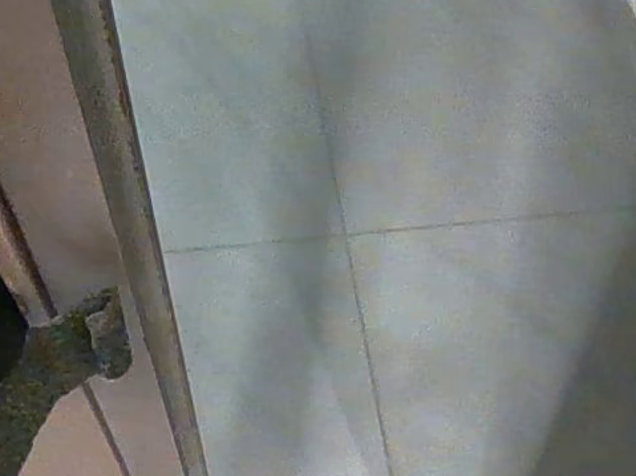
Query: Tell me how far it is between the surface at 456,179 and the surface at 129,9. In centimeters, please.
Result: About 64.5 centimeters.
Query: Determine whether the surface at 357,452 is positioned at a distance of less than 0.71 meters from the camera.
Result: No.
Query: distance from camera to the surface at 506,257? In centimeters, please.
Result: About 129.9 centimeters.
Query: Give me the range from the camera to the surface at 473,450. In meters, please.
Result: About 1.160 meters.
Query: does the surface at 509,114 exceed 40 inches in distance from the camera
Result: Yes.
